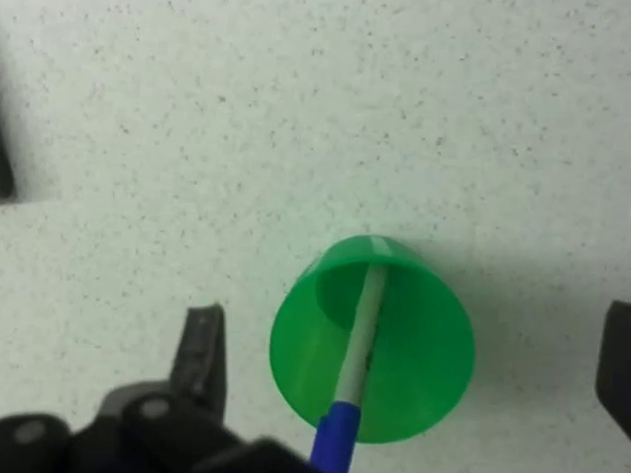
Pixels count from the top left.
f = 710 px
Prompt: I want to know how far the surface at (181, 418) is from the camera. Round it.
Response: About 11cm

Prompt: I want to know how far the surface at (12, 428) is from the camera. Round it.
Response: About 10cm

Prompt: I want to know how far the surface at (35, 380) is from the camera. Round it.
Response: About 37cm

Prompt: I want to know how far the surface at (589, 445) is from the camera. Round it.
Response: About 37cm

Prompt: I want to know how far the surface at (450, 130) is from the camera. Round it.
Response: About 33cm

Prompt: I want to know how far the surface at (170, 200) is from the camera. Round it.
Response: About 34cm

